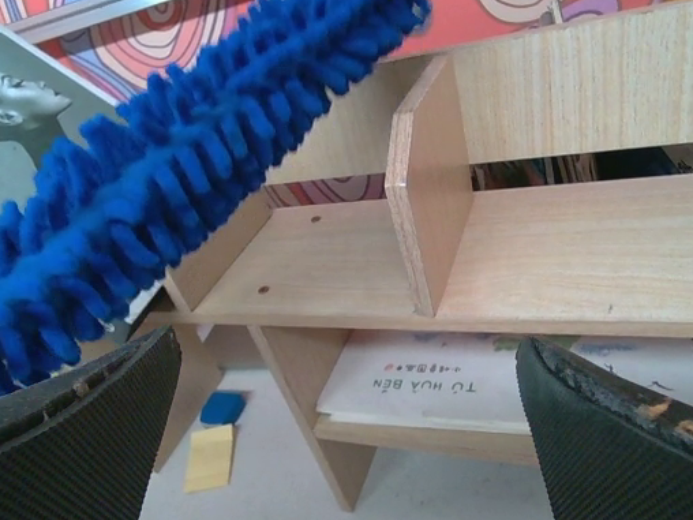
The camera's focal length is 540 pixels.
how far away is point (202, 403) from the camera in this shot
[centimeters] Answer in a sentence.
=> Point (202, 403) sits about 68.3 cm away.
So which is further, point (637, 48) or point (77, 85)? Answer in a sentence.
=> Point (77, 85) is further.
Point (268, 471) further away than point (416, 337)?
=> yes
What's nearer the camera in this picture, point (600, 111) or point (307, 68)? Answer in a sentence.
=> I'd say point (307, 68).
